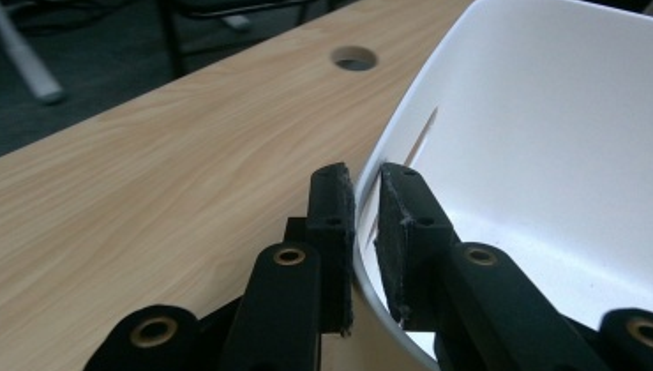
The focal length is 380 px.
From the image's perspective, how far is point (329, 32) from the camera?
43.3 centimetres

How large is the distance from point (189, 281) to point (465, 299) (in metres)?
0.202

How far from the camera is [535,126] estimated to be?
0.215 metres

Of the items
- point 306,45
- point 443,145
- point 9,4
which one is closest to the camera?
point 443,145

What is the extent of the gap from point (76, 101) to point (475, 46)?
1411mm

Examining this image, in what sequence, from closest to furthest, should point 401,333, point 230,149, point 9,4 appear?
point 401,333, point 230,149, point 9,4

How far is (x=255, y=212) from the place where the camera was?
10.44 inches

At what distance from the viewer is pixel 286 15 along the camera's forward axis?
1647mm

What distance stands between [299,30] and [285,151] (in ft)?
0.634

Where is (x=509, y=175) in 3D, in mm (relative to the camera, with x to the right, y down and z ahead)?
(111, -6, 233)

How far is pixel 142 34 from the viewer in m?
1.548

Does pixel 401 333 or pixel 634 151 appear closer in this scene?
pixel 401 333

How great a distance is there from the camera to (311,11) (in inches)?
47.86

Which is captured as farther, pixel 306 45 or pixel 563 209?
pixel 306 45

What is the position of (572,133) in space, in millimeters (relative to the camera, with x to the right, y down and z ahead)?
(137, -29, 211)

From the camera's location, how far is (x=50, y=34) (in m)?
1.517

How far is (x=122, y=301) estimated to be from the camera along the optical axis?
220mm

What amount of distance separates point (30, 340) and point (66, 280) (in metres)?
0.035

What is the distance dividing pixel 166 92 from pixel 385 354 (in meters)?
0.331

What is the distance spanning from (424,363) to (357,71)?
1.141ft

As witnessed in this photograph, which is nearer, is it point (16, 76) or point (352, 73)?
point (352, 73)

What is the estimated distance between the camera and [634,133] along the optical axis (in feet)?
0.655

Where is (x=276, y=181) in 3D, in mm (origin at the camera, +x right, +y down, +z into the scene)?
(-37, -3, 285)
